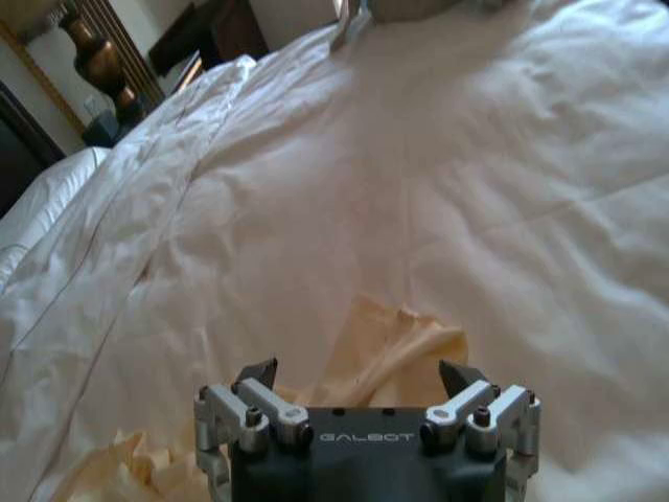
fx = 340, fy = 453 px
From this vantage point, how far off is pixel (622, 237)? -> approximately 13.9 in
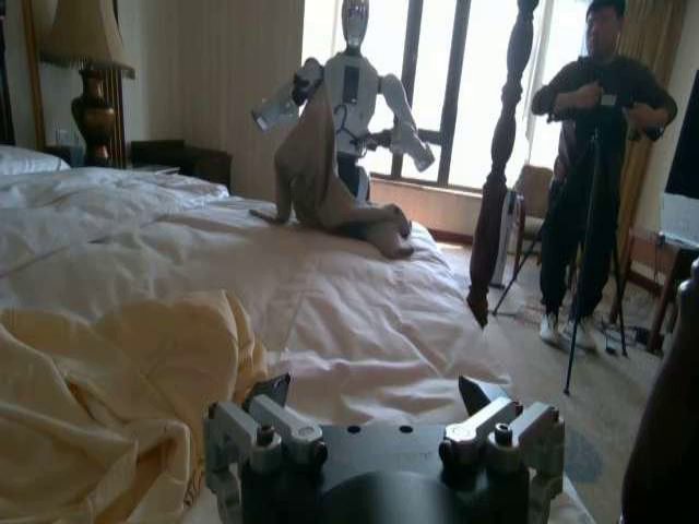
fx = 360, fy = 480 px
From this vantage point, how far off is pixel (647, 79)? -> approximately 80.5 in
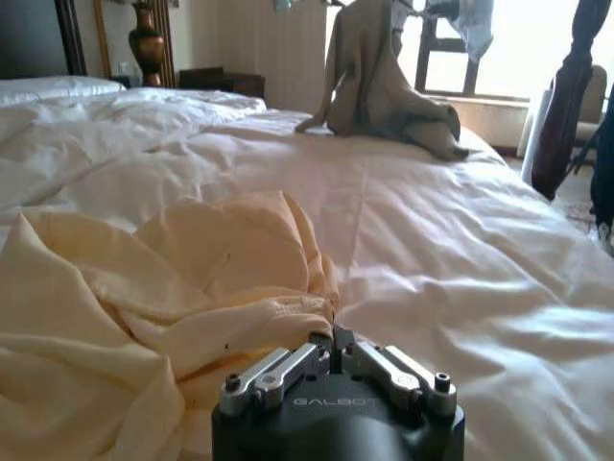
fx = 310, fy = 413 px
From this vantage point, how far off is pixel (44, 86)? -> approximately 49.9 in
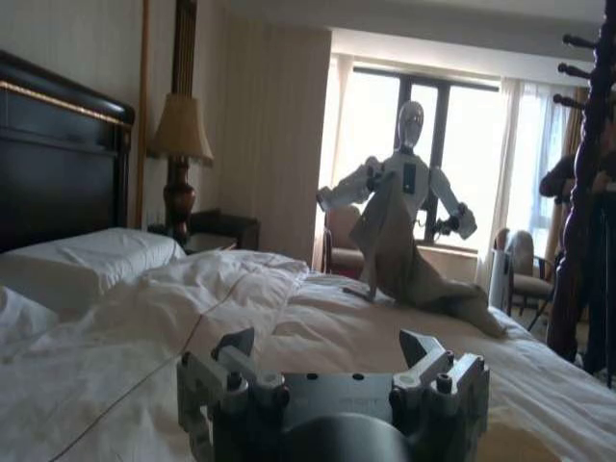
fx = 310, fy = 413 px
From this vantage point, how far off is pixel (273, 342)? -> approximately 35.2 in
